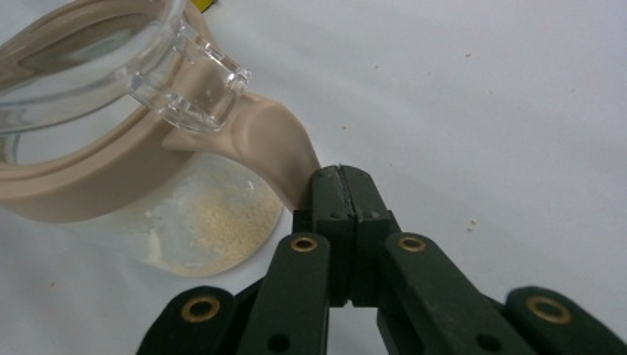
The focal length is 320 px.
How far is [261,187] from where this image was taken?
167mm

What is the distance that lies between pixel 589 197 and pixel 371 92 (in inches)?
4.47

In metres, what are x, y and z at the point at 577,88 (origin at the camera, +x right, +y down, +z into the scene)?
(0.134, -0.045, 0.162)

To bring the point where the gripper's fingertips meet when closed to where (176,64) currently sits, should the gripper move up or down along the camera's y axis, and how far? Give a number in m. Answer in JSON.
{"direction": "up", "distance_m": 0.030}

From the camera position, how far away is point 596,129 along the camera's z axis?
5.89 inches

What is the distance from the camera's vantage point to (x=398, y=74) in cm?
19.0

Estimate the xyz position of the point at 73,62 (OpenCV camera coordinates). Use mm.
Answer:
(-85, -41, 114)

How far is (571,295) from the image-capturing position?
0.393 feet

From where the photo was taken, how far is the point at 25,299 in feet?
0.538

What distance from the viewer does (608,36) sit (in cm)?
17.4

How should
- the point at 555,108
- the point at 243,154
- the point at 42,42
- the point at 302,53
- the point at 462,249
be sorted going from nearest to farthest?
the point at 243,154 < the point at 42,42 < the point at 462,249 < the point at 555,108 < the point at 302,53

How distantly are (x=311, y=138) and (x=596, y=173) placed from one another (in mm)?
133

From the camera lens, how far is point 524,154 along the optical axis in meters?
0.150

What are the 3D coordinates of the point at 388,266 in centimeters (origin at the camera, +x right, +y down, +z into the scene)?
(1.5, 1.8, 6.6)

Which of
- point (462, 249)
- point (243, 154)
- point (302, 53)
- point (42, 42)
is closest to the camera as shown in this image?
point (243, 154)

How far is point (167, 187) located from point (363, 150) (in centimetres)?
10.6

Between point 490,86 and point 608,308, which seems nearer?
point 608,308

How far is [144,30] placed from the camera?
109mm

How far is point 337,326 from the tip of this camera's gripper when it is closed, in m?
0.057

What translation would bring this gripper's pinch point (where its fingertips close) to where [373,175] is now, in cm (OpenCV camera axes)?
(2.1, -0.8, 4.8)

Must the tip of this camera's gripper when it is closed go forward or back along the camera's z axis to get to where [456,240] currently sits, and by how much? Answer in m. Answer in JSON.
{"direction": "forward", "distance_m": 0.025}

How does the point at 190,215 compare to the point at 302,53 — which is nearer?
the point at 190,215

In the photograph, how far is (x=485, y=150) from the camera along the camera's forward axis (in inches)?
6.12

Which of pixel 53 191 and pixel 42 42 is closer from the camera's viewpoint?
pixel 53 191

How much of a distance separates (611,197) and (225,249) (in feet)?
0.560

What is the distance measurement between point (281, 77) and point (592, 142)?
0.167m

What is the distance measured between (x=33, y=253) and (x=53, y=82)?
0.119 meters
